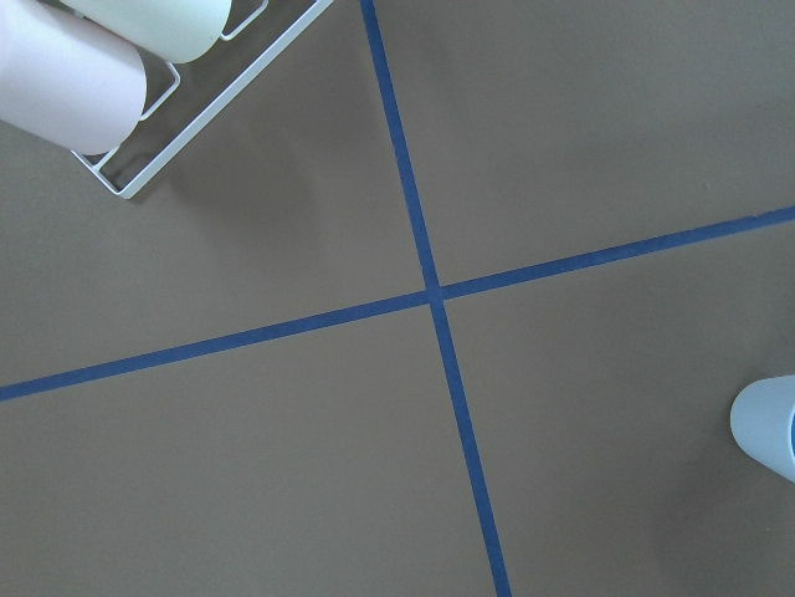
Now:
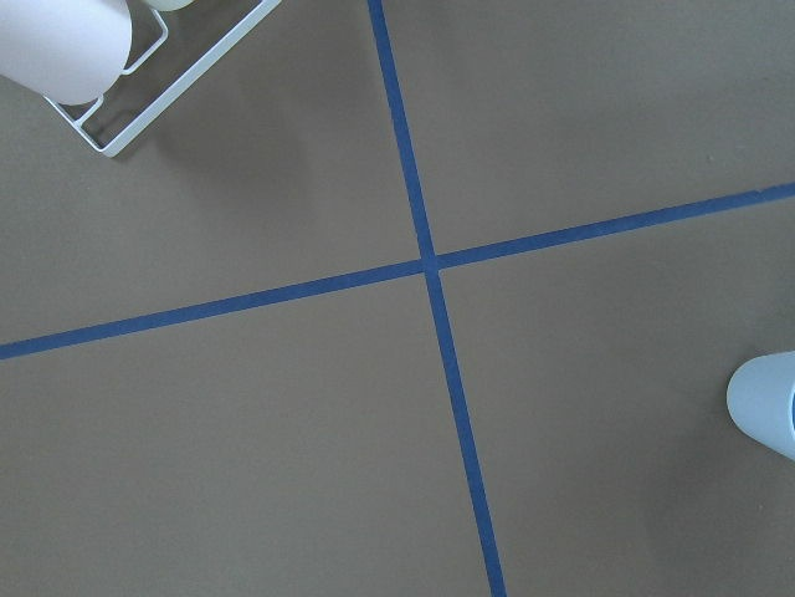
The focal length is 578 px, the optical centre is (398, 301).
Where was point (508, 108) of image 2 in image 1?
[507, 143]
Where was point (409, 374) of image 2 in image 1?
[417, 403]
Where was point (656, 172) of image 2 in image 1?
[653, 200]
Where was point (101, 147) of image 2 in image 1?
[118, 190]
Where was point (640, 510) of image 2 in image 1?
[647, 533]
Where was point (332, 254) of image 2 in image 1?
[340, 287]
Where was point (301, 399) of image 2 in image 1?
[312, 429]
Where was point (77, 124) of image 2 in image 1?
[95, 169]
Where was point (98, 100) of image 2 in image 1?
[116, 146]
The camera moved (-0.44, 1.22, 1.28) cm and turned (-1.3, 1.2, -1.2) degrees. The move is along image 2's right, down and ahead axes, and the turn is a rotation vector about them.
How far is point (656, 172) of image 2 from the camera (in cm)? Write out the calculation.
Same point in image 1: (653, 200)
Lens distortion: small
Without the rotation = (653, 200) rotated by (1.3, -1.2, 1.2) degrees = (642, 193)
Parallax in y = 193 - 172 = 21 px
Pixels from centre = 193 - 301 = -108 px
Depth = (focal length * move down - pixels from centre * move ahead) / parallax = (578 * 1.22 - (-108) * 1.28) / 21 = (705.16 - (-138.24)) / 21 = 843.4 / 21 = 40.2 cm
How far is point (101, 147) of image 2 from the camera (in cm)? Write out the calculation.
Same point in image 1: (118, 190)
Lens distortion: small
Without the rotation = (118, 190) rotated by (1.3, -1.2, 1.2) degrees = (104, 169)
Parallax in y = 169 - 147 = 22 px
Pixels from centre = 169 - 301 = -132 px
Depth = (focal length * move down - pixels from centre * move ahead) / parallax = (578 * 1.22 - (-132) * 1.28) / 22 = (705.16 - (-168.96)) / 22 = 874.12 / 22 = 39.7 cm
